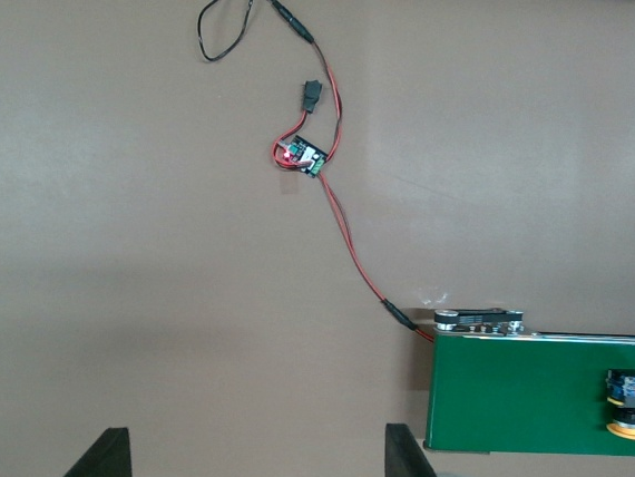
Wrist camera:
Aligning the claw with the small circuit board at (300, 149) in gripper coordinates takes 0.026 m to the right and 0.184 m up.
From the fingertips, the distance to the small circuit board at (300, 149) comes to 0.445 m.
